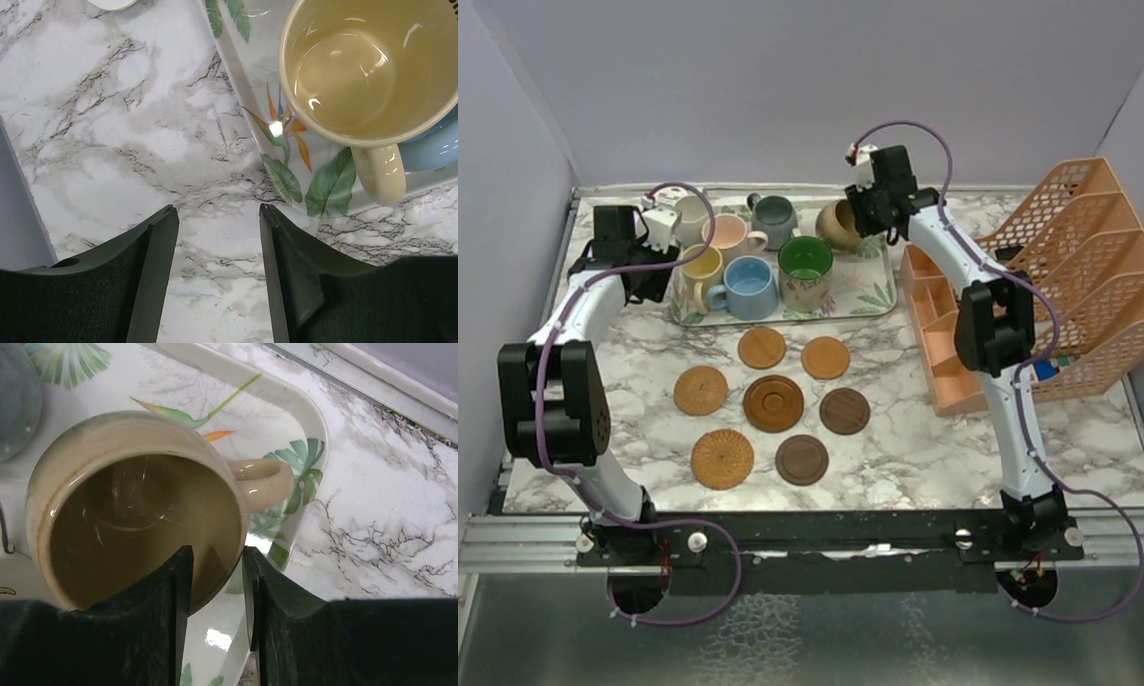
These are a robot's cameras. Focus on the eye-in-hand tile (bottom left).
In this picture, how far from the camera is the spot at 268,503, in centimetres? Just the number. 15.6
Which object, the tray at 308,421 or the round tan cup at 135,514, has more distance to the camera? tray
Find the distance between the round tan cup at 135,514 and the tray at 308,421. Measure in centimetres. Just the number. 14.0
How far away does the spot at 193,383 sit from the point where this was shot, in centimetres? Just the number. 20.5
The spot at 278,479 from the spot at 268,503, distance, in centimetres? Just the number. 1.5
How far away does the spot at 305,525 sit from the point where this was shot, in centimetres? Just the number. 22.2
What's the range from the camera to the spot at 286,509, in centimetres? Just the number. 21.5
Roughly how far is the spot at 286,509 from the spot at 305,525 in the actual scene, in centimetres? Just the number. 2.1
